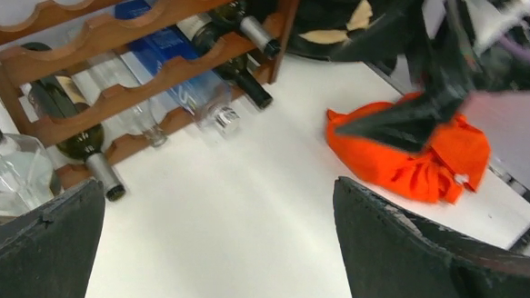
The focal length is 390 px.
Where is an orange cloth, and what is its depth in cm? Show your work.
Position in the image: (418, 176)
Opposite edges: (326, 139), (486, 165)
Size in pixels = √((486 − 326)² + (165 − 139)²) = 162 px
Physical size ≈ 26.8 cm
Depth = focal length × physical size ÷ size in pixels = 390 × 26.8 ÷ 162 = 64.5 cm
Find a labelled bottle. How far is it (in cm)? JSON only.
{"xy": [8, 179], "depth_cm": 36.9}
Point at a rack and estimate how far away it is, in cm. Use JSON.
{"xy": [14, 65], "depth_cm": 37.5}
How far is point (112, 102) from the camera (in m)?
0.50
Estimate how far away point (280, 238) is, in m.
0.56
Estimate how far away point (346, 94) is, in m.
0.74
